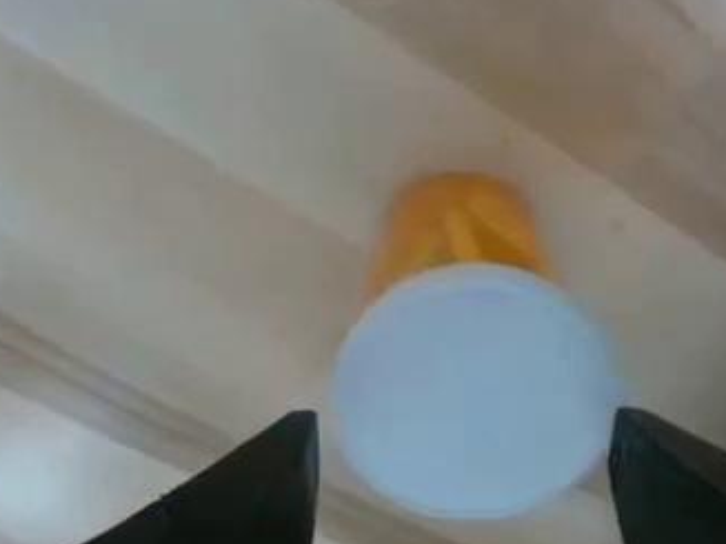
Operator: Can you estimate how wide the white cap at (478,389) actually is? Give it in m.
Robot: 0.043 meters.
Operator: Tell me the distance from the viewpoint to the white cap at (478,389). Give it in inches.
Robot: 4.3 inches.
